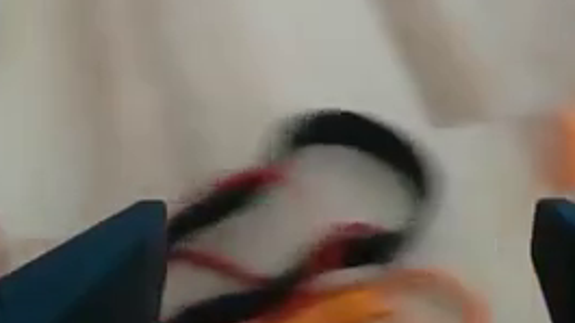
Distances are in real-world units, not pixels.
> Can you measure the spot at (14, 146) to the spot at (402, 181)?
My estimate is 4.4 inches.
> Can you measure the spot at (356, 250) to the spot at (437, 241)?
My estimate is 1.0 inches.
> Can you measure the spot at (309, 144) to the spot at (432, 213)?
My estimate is 1.6 inches.
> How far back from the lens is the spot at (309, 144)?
About 8.4 inches from the camera.
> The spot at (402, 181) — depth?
Looks like 8.2 inches.
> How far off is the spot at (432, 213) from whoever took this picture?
Close to 8.0 inches.
